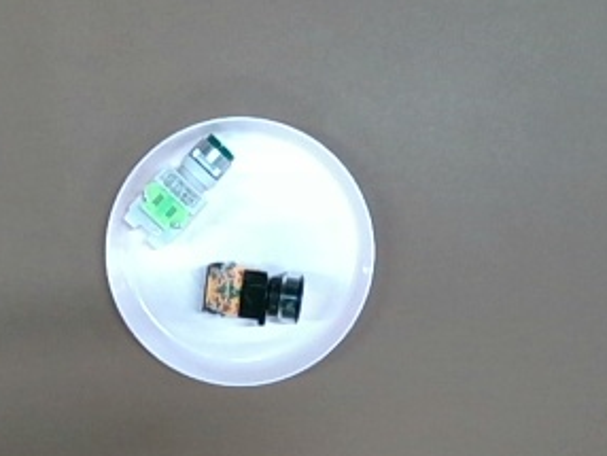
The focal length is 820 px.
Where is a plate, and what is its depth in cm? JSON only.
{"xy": [285, 211], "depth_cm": 57.2}
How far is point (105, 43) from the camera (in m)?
0.56
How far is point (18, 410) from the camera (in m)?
0.60
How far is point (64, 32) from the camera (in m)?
0.56
